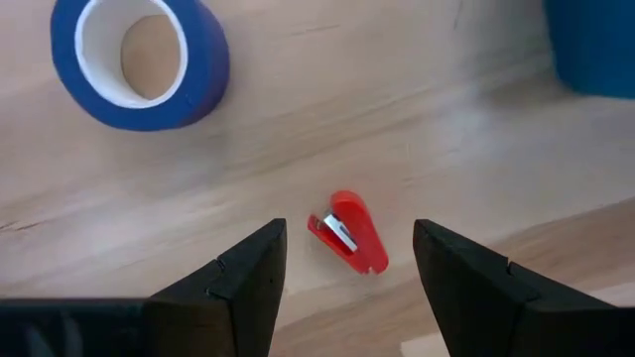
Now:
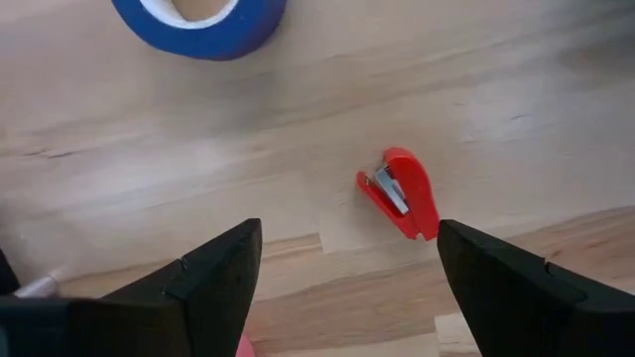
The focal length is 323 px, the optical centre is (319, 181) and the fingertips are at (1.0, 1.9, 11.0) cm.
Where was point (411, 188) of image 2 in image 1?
[356, 228]
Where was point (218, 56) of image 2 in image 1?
[170, 126]
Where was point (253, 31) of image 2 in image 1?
[199, 103]
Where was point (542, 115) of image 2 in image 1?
[469, 150]
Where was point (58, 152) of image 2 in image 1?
[24, 224]
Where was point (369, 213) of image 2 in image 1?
[323, 254]
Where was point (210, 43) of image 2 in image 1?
[161, 117]
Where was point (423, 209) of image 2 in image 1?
[370, 246]
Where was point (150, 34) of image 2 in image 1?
[106, 116]
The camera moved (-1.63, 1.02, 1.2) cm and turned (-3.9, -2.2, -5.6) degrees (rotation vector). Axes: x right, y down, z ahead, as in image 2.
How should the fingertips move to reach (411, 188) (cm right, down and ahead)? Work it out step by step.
In image 1: (356, 228)
Lens distortion: small
Without the rotation = (356, 228) rotated by (3.9, 2.2, 5.6) degrees = (365, 210)
Disparity in x = 365 - 411 = -46 px
Pixels from centre = 365 - 319 = 46 px
Depth = (focal length × move right - pixels from centre × move ahead) / disparity = (323 × (-1.63) - 46 × 1.2) / (-46) = (-526.49 - 55.2) / (-46) = -581.69 / (-46) = 12.6 cm
Right of the camera = (x - centre x) × depth / focal length = (411 - 319) × 12.6 / 323 = 3.6 cm
Down from the camera = (y - centre y) × depth / focal length = (188 - 181) × 12.6 / 323 = 0.3 cm
From the fingertips = (right, down, depth) - fingertips = (3.6, 0.3, 12.6) - (1.0, 1.9, 11.0) = (2.6, -1.6, 1.6) cm
Would closing now pinch that exact spot? no
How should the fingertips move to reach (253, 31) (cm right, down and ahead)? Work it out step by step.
In image 1: (199, 103)
Lens distortion: small
Without the rotation = (199, 103) rotated by (3.9, 2.2, 5.6) degrees = (220, 70)
Disparity in y = 70 - 31 = 39 px
Pixels from centre = 70 - 181 = -111 px
Depth = (focal length × move down - pixels from centre × move ahead) / disparity = (323 × 1.02 - (-111) × 1.2) / 39 = (329.46 - (-133.2)) / 39 = 462.66 / 39 = 11.9 cm
Right of the camera = (x - centre x) × depth / focal length = (253 - 319) × 11.9 / 323 = -2.4 cm
Down from the camera = (y - centre y) × depth / focal length = (31 - 181) × 11.9 / 323 = -5.5 cm
From the fingertips = (right, down, depth) - fingertips = (-2.4, -5.5, 11.9) - (1.0, 1.9, 11.0) = (-3.4, -7.4, 0.9) cm
Would closing now pinch that exact spot? no
